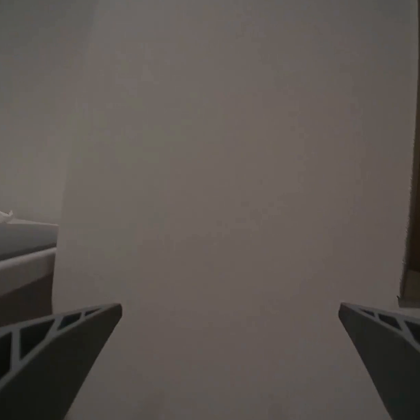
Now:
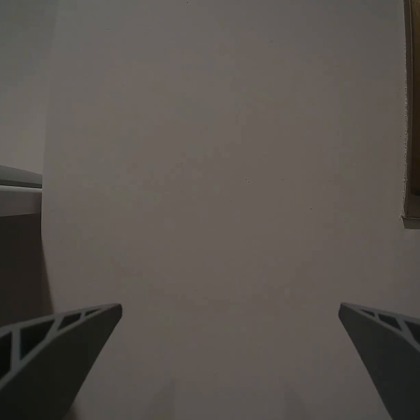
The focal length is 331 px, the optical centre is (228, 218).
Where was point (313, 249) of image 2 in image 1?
[311, 325]
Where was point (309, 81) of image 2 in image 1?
[319, 164]
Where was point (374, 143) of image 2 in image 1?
[376, 225]
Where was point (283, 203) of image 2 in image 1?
[286, 279]
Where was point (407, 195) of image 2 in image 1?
[403, 276]
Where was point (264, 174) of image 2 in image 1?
[270, 251]
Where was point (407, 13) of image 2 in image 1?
[419, 99]
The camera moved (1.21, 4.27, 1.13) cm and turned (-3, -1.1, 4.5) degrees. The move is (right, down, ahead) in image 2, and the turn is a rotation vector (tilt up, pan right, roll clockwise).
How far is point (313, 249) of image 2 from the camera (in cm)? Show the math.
Same point in image 1: (311, 325)
Lens distortion: small
Corrected for the turn = (311, 325) rotated by (3, 1.1, -4.5) degrees = (324, 300)
Parallax in y = 300 - 249 = 51 px
Pixels from centre = 300 - 218 = 82 px
Depth = (focal length × move down - pixels from centre × move ahead) / parallax = (331 × 4.27 - 82 × 1.13) / 51 = (1413.37 - 92.66) / 51 = 1320.71 / 51 = 25.9 cm
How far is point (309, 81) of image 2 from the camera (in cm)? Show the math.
Same point in image 1: (319, 164)
Lens distortion: small
Corrected for the turn = (319, 164) rotated by (3, 1.1, -4.5) degrees = (322, 138)
Parallax in y = 138 - 81 = 57 px
Pixels from centre = 138 - 218 = -80 px
Depth = (focal length × move down - pixels from centre × move ahead) / parallax = (331 × 4.27 - (-80) × 1.13) / 57 = (1413.37 - (-90.4)) / 57 = 1503.77 / 57 = 26.4 cm
